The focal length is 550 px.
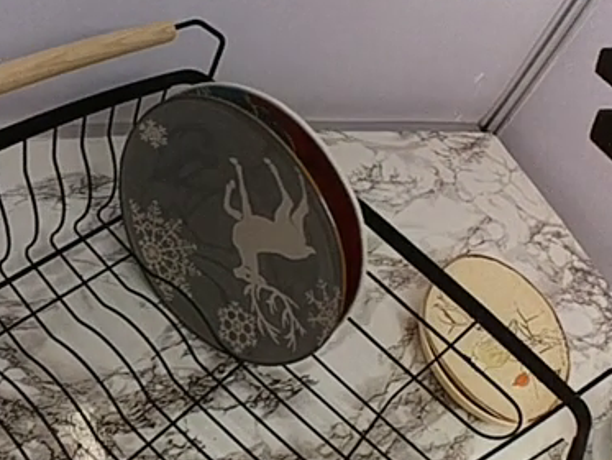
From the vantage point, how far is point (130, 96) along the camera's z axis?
1.305 ft

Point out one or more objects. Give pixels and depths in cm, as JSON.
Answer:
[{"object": "dark grey reindeer plate", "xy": [235, 229], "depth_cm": 40.3}, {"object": "red-rimmed plate", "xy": [348, 211], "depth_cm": 34.2}]

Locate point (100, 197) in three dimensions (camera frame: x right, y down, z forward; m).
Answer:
(-0.199, -0.030, 0.514)

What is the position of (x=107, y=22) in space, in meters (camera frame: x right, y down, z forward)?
(-0.195, -0.204, 0.496)

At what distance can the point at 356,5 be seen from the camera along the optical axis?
0.62 meters

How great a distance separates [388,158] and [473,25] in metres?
0.24

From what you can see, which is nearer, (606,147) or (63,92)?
(606,147)

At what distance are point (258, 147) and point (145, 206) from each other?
0.14 metres

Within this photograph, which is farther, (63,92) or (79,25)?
(63,92)

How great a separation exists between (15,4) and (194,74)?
7.52 inches

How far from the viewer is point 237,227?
0.40 m

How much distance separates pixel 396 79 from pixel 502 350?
0.41m

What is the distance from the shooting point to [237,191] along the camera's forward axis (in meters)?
0.38

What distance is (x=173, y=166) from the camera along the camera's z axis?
15.90 inches

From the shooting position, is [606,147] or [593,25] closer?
[606,147]

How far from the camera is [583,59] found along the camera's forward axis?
81.3 centimetres

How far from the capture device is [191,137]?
15.01 inches

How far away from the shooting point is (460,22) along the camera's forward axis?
28.61 inches
